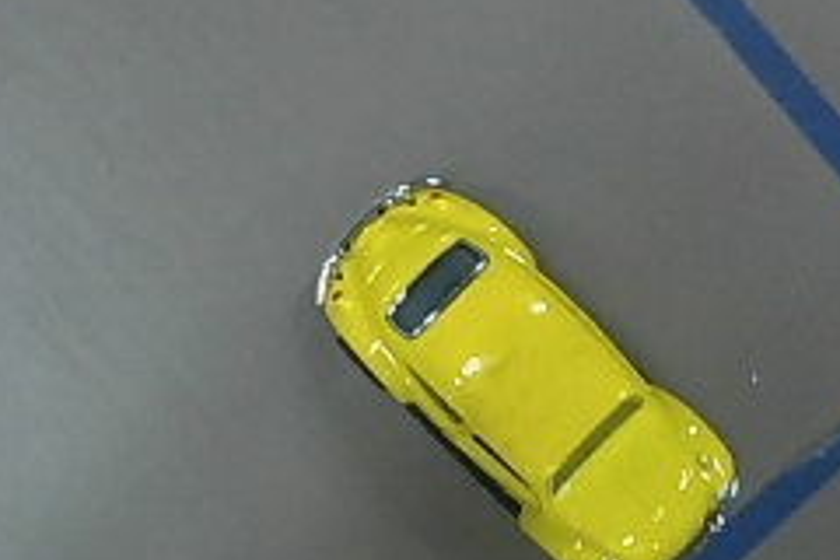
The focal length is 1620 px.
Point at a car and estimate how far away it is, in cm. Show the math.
Position in the image: (614, 477)
Endpoints: (359, 221), (688, 550)
Size in the image = √((688 - 359)² + (550 - 221)²) = 465 px
Physical size ≈ 10.8 cm
Depth = focal length · physical size / size in the image = 1620 · 10.8 / 465 = 37.6 cm
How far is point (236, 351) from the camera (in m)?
0.39
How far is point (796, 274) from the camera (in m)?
0.40
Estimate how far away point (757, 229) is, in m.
0.40
